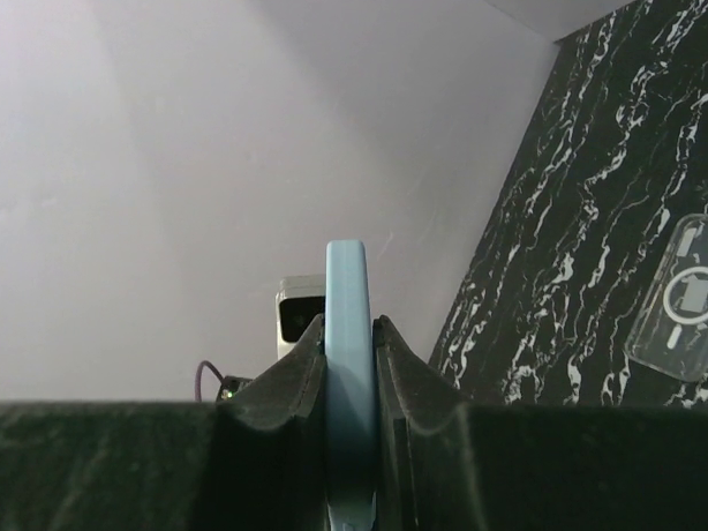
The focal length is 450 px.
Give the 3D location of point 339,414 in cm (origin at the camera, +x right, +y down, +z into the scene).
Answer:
(-0.3, 3.2, 9.7)

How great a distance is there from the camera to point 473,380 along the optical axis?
661 mm

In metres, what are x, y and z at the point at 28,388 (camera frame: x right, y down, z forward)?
(-0.516, 0.194, 0.713)

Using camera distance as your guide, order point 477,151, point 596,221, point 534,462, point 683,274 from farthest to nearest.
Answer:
point 477,151 > point 596,221 > point 683,274 > point 534,462

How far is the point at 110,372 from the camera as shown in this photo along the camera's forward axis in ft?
2.420

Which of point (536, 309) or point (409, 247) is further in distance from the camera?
point (409, 247)

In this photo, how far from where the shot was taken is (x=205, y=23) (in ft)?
2.299

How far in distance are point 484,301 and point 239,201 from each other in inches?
16.90

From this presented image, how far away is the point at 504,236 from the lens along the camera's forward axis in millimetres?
731

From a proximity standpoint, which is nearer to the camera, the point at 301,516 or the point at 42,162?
the point at 301,516

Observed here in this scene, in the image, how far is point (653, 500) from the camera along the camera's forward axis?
0.030 metres

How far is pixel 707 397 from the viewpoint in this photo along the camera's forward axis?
14.22 inches

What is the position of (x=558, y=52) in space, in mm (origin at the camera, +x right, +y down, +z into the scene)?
(381, -396, 830)

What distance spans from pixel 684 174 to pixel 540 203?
22.2cm

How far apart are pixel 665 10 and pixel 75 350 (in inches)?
38.66

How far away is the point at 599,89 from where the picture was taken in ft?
2.116

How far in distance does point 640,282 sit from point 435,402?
475mm

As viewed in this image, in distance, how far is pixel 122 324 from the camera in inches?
28.83

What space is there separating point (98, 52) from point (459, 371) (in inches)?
28.72

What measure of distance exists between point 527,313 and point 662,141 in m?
0.257

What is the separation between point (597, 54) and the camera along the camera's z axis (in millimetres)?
681

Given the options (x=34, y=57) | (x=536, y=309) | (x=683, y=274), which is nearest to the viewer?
(x=683, y=274)

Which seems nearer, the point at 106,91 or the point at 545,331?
the point at 545,331
